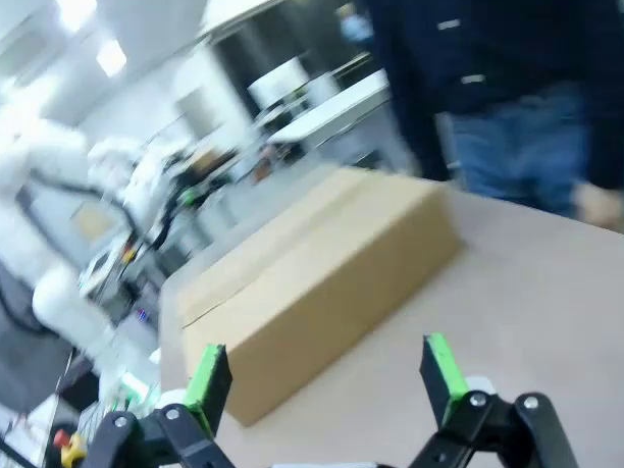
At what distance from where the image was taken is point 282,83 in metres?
5.063

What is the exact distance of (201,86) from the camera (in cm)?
502.6

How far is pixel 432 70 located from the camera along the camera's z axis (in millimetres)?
549

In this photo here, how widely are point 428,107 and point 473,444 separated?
25.82 inches

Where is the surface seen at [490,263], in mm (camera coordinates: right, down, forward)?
(213, 34, 406)

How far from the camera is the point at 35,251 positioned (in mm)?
697

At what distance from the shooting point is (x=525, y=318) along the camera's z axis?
31.6cm

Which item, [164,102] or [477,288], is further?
[164,102]

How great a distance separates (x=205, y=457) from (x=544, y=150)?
24.65 inches

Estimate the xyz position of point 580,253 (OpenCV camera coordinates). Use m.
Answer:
(0.295, 0.020, 0.332)

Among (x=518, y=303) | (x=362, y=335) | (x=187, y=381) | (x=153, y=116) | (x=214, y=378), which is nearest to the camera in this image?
(x=214, y=378)

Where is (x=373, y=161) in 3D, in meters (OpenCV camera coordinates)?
(0.412, -0.485, 2.425)

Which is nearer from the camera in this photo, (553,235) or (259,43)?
(553,235)

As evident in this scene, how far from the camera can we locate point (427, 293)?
425 millimetres

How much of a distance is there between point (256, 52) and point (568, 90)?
543.2cm

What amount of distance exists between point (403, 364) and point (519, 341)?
0.121 m

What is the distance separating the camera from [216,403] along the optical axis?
117mm

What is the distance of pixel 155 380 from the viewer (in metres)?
0.815

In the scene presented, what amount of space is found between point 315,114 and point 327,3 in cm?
408.5

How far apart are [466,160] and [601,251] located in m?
0.383

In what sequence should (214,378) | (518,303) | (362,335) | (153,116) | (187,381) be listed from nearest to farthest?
(214,378) < (518,303) < (362,335) < (187,381) < (153,116)

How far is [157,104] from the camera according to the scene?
15.887 ft

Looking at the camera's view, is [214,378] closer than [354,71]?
Yes
